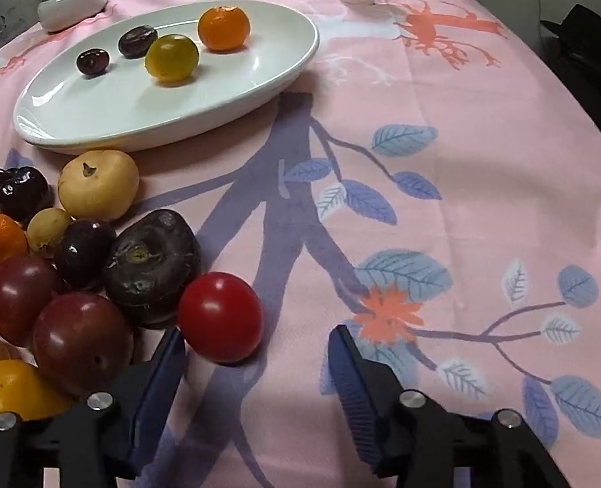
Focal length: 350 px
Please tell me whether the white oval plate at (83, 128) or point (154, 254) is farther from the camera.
white oval plate at (83, 128)
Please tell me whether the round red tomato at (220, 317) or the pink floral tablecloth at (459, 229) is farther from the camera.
pink floral tablecloth
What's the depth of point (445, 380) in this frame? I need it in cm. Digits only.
11.5
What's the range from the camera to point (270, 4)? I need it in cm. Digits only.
27.5
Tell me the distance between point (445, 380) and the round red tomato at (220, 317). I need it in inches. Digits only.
3.4
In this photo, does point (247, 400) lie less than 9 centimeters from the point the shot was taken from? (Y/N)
N
